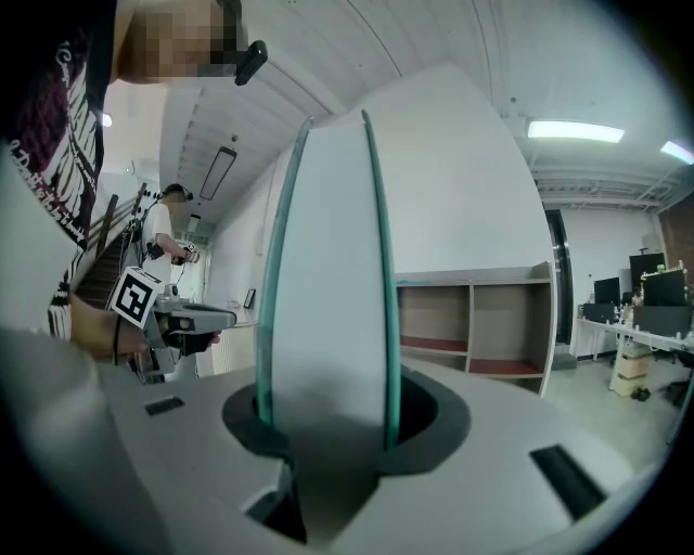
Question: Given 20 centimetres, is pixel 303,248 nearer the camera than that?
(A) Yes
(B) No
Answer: (A)

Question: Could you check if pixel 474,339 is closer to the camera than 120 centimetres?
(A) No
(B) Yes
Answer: (B)

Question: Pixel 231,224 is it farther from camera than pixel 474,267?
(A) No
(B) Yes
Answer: (B)

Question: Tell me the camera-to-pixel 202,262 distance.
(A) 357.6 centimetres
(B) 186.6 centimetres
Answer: (A)

